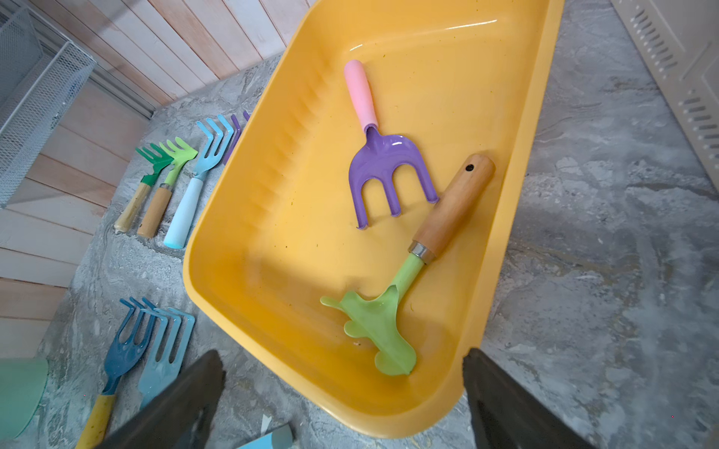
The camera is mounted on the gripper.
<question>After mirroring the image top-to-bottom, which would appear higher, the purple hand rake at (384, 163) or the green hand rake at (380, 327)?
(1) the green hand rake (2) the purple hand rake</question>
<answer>1</answer>
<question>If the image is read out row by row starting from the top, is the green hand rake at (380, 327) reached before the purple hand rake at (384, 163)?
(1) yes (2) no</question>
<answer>2</answer>
